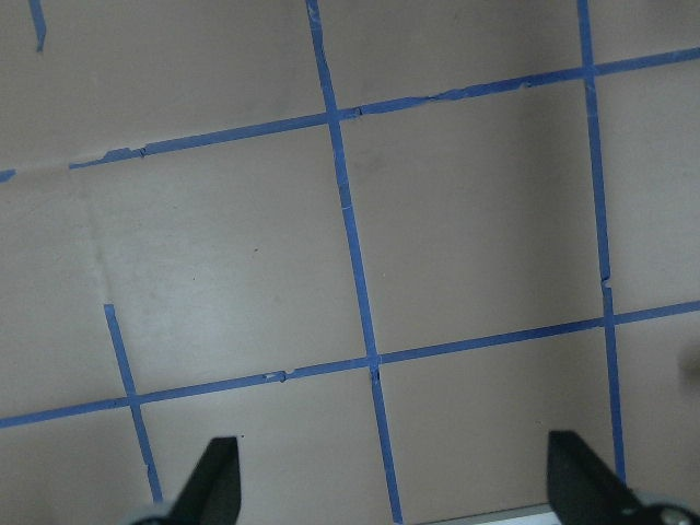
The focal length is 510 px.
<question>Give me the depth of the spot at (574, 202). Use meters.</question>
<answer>approximately 0.483 metres</answer>
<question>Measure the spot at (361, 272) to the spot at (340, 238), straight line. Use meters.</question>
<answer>approximately 0.039 metres</answer>
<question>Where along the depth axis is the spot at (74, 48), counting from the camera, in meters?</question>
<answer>approximately 0.453 metres</answer>
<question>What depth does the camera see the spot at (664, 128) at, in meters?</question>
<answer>approximately 0.472 metres</answer>
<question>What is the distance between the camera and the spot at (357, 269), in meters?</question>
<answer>approximately 0.492 metres</answer>
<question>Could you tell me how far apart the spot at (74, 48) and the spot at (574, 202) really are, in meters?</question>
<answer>approximately 0.482 metres</answer>
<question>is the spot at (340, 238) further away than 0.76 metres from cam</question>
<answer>no</answer>
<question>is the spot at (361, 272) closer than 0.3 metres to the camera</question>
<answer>no</answer>
